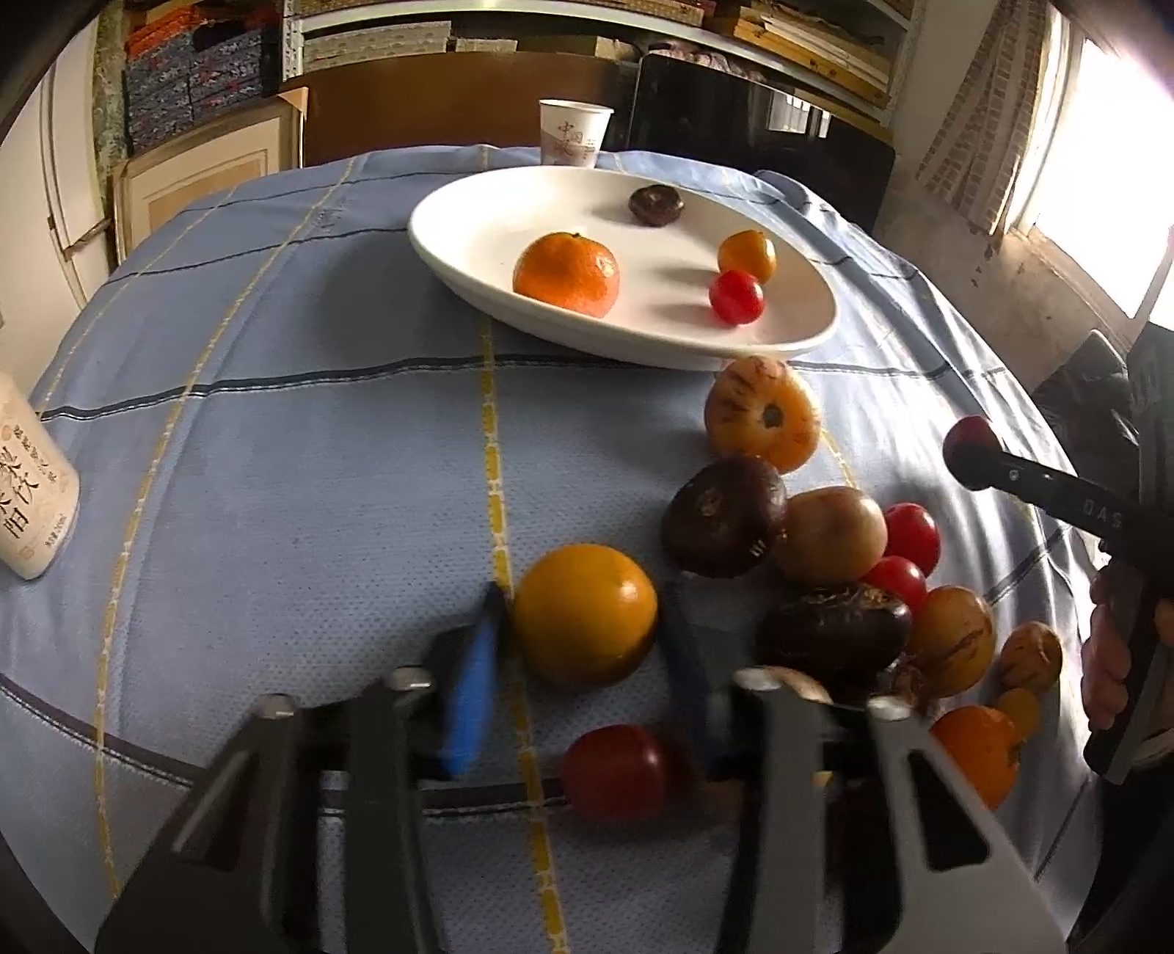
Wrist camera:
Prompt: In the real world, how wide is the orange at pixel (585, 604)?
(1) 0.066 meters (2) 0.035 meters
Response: 2

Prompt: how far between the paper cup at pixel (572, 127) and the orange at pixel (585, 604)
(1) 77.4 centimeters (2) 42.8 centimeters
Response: 2

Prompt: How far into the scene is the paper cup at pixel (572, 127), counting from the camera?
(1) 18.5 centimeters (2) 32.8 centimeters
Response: 2

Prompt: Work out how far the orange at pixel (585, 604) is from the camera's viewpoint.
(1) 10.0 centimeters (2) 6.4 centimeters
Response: 1

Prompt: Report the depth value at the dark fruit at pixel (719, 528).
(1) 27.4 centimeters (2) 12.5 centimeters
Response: 2

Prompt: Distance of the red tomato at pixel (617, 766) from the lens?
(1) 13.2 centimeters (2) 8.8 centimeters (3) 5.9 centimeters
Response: 2

